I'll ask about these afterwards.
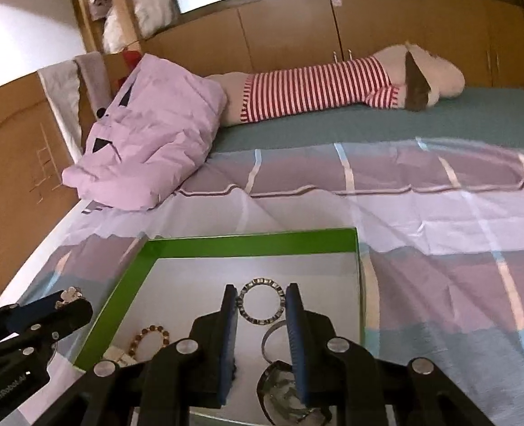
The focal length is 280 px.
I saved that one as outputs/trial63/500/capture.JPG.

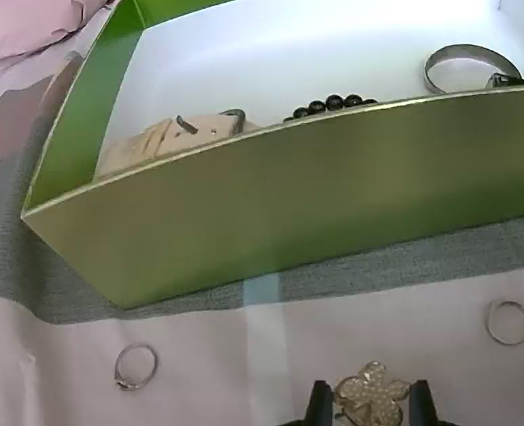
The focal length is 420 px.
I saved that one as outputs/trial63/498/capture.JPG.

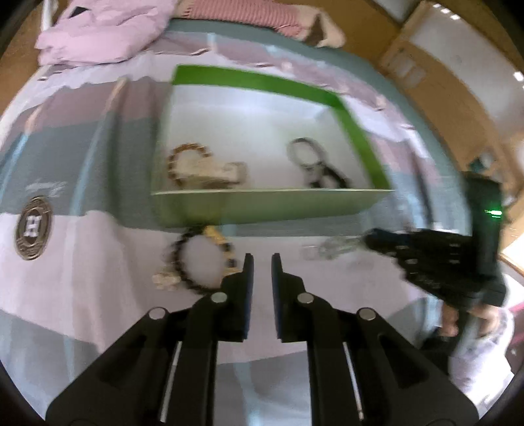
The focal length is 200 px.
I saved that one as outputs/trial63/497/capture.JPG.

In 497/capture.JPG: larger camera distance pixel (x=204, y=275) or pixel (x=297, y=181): pixel (x=297, y=181)
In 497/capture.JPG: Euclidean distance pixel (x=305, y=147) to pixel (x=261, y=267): 20.1 cm
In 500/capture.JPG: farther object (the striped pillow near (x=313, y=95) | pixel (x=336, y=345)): the striped pillow near (x=313, y=95)
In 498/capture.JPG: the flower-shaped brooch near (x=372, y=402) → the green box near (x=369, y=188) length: 6.8 cm
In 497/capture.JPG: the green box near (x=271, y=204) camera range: 18.2 cm
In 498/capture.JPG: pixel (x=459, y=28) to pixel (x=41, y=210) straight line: 27.7 cm
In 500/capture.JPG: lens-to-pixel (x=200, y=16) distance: 99.0 cm
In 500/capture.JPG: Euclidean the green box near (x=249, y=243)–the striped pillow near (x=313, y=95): 72.3 cm
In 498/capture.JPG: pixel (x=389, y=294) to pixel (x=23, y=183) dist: 23.3 cm
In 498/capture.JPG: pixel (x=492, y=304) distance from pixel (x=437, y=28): 21.2 cm
